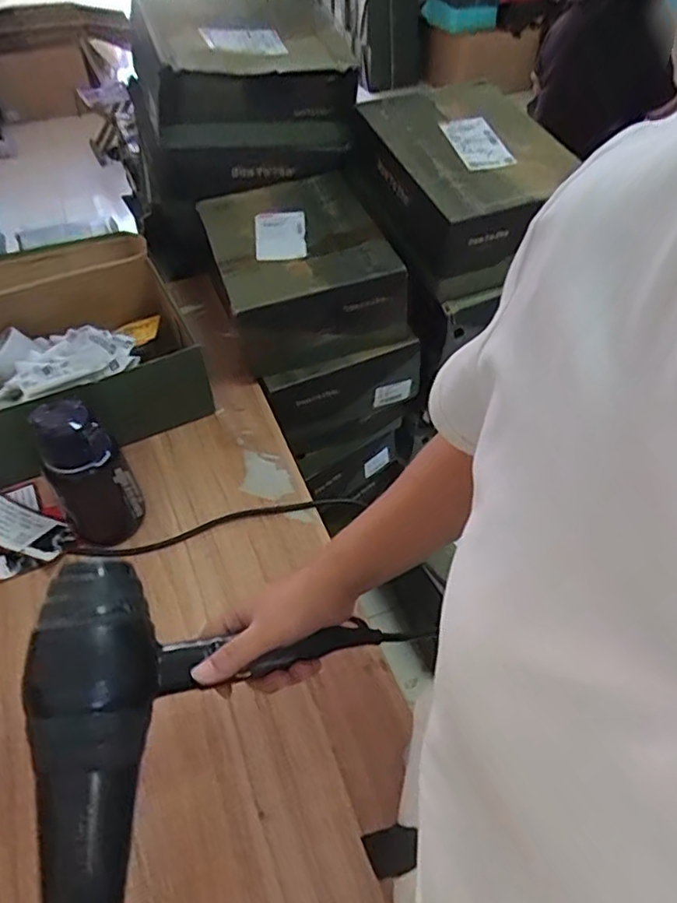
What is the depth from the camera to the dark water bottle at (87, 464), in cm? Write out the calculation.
Edges: (52, 401), (124, 541)
True size across the line of sight ~ 18.2 cm
Size in the image = sqrt((124 - 52)**2 + (541 - 401)**2) = 157 px
Focal length ~ 620 px
Depth = focal length * true size / size in the image = 620 * 18.2 / 157 = 71.9 cm
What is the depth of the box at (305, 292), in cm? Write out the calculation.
Edges: (228, 307), (402, 261)
True size across the line of sight ~ 29.0 cm
Size in the image = sqrt((402 - 228)**2 + (307 - 261)**2) = 180 px
Depth = focal length * true size / size in the image = 620 * 29.0 / 180 = 99.9 cm
